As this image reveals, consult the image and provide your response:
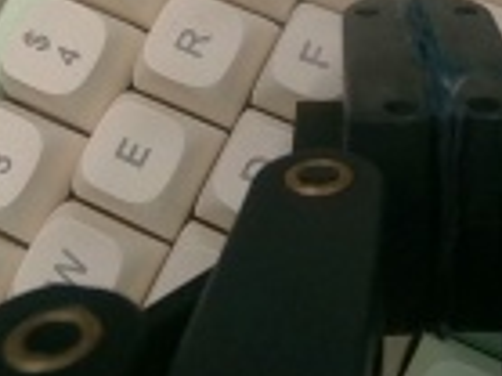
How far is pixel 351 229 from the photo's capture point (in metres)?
0.070

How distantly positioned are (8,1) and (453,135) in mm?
83

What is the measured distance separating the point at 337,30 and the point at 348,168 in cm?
4.0

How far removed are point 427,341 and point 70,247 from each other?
5.2 centimetres

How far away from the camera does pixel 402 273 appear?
87 millimetres

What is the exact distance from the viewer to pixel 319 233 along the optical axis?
0.231 feet

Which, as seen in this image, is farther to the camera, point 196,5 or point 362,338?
point 196,5

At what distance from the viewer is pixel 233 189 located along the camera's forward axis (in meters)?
0.112

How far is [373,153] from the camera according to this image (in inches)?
3.24

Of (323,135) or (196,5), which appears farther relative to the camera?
(196,5)

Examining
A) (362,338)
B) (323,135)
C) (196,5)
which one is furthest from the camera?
(196,5)

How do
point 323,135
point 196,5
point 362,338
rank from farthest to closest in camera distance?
1. point 196,5
2. point 323,135
3. point 362,338

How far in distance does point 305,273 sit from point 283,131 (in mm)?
48

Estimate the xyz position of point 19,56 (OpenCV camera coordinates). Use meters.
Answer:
(-0.034, -0.020, 0.122)

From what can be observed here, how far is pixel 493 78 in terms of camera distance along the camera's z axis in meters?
0.084

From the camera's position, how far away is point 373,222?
71mm

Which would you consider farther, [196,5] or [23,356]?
[196,5]

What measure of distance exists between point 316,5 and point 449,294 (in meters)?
0.050

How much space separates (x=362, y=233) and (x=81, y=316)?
0.024 meters

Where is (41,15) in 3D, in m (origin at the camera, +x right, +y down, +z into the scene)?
(-0.031, -0.026, 0.123)

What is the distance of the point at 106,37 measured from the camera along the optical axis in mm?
120

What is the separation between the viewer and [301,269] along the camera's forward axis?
6.7 centimetres

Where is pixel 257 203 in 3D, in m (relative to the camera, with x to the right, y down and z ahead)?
(0.001, 0.001, 0.075)
